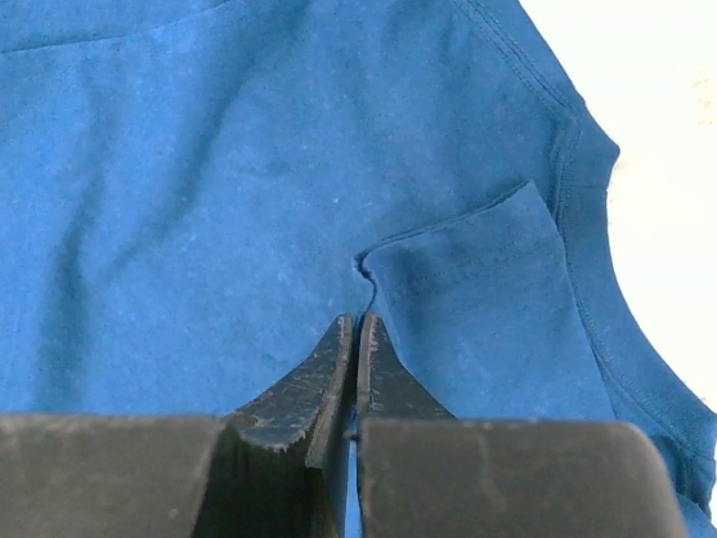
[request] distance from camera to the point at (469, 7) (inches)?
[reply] Roughly 8 inches from the viewpoint.
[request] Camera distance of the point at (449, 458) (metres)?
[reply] It's about 0.03 metres away.
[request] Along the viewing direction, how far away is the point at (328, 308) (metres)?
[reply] The depth is 0.23 metres.
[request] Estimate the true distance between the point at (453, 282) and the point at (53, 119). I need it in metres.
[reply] Roughly 0.18 metres.
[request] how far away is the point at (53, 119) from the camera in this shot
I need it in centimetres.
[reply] About 22 centimetres.
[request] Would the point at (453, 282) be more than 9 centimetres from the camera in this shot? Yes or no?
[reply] Yes.
